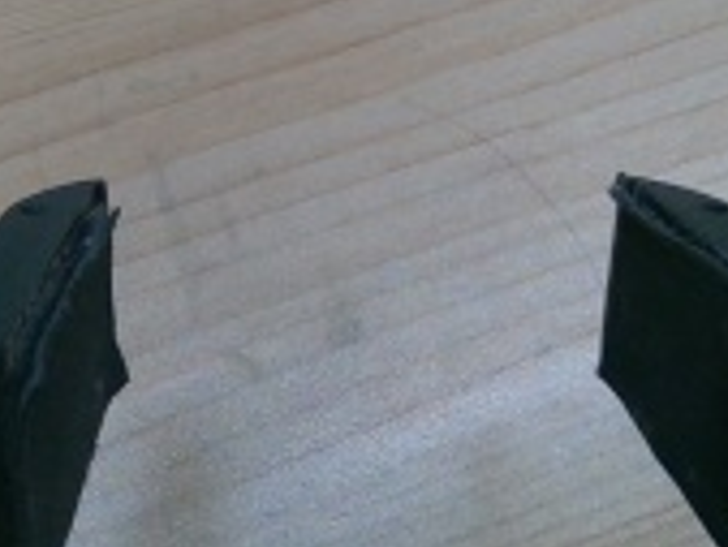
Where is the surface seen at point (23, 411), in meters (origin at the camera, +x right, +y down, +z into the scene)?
(-0.026, 0.011, 0.071)

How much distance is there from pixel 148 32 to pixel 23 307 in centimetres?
10.6

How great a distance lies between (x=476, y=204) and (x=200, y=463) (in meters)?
0.061

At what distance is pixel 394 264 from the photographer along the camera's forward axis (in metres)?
0.152

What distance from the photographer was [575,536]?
0.137m

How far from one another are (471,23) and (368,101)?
0.026 metres

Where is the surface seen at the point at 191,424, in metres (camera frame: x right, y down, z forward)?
(-0.026, 0.022, 0.140)

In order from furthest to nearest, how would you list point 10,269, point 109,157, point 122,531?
point 109,157 → point 122,531 → point 10,269

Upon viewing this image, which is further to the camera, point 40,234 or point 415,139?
point 415,139

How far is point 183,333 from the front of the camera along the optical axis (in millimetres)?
145

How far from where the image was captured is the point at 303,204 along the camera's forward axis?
15.5cm

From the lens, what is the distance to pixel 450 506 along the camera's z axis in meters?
0.137

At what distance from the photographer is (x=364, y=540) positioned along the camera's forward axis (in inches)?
5.31

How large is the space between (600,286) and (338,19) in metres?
0.067

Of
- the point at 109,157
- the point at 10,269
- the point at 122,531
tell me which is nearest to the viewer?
the point at 10,269

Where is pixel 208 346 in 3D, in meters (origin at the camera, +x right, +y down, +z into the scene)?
(-0.024, 0.011, 0.145)

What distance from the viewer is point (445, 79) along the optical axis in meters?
0.166

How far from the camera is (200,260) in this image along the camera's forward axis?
0.150 meters

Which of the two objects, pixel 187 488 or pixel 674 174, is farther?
pixel 674 174

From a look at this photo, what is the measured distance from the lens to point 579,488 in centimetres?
14.0

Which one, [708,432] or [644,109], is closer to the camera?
[708,432]

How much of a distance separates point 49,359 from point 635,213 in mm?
58

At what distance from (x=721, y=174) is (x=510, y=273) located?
0.134 ft
